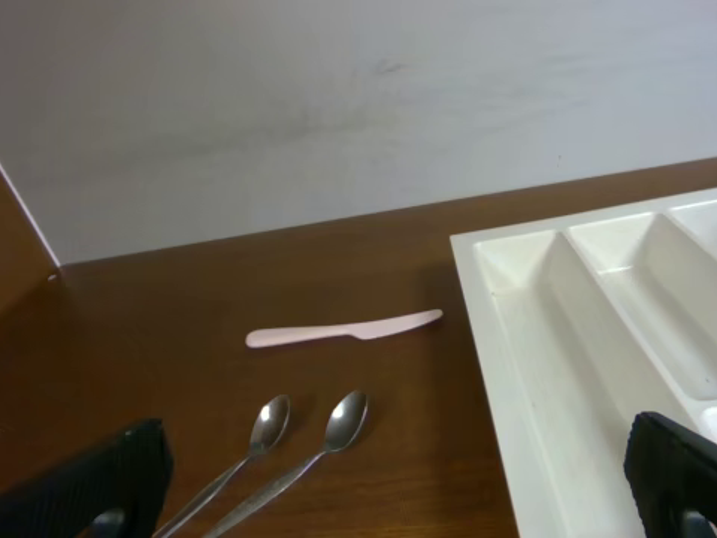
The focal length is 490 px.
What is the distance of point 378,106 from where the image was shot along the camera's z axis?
573 millimetres

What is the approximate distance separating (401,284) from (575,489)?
251 millimetres

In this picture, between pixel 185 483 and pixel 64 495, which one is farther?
pixel 185 483

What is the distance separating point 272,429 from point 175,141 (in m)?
0.429

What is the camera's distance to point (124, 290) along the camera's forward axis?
60.7cm

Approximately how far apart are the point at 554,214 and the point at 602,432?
0.297 metres

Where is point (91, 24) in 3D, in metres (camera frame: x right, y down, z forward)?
(-0.300, -0.276, 0.573)

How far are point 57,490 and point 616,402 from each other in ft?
0.985

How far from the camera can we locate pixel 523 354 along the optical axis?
348mm

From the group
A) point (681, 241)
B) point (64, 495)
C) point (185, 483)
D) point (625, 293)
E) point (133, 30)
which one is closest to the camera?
point (64, 495)

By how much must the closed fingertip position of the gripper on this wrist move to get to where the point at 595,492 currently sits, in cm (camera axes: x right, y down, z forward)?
(11.8, 8.5, 15.0)

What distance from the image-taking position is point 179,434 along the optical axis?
0.362m

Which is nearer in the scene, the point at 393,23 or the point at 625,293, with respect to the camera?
the point at 625,293

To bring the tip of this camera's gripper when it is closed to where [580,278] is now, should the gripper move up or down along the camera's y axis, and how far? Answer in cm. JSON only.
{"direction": "up", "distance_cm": 2.7}

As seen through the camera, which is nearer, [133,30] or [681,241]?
[681,241]

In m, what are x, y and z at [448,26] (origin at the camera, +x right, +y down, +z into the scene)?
(0.100, -0.266, 0.523)

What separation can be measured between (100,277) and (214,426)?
390 millimetres

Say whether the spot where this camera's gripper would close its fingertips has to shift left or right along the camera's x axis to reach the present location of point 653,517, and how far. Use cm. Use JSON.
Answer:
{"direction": "right", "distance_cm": 4.5}

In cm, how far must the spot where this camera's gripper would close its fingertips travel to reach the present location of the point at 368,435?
23.3

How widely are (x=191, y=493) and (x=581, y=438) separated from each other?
0.793 ft

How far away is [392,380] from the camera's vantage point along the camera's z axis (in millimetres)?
354

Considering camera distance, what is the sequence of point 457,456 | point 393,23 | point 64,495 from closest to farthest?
point 64,495 → point 457,456 → point 393,23

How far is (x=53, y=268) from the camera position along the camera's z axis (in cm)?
72.3

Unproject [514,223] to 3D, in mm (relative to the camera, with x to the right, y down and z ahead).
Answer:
(172, -50, 521)

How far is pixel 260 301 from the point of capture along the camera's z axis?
0.505 meters

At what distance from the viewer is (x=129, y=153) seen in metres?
0.639

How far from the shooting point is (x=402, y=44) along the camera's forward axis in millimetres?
538
